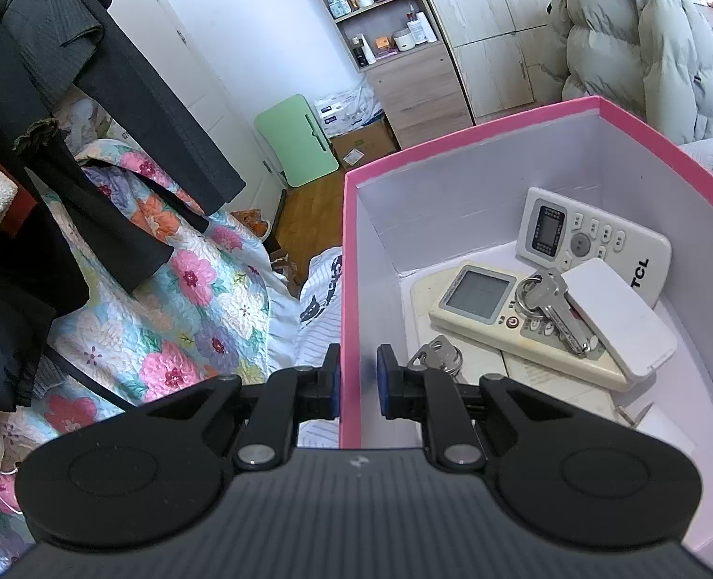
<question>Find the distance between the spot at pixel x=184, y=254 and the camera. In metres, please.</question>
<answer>Seen from the camera, the spot at pixel x=184, y=254 lies at a depth of 0.883 metres.</answer>
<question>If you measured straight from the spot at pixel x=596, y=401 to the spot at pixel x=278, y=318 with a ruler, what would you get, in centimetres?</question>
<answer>A straight line from the spot at pixel x=596, y=401 to the spot at pixel x=278, y=318 would be 98.8 centimetres long.</answer>
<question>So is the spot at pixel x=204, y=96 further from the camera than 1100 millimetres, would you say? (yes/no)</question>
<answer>yes</answer>
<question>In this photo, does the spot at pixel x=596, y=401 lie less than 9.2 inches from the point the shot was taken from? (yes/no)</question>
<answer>yes</answer>
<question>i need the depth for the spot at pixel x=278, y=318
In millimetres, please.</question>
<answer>The range from the camera to the spot at pixel x=278, y=318 is 1069 millimetres.</answer>
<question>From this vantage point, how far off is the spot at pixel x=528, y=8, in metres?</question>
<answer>In this image, the depth of the spot at pixel x=528, y=8 is roughly 1.184 metres.</answer>
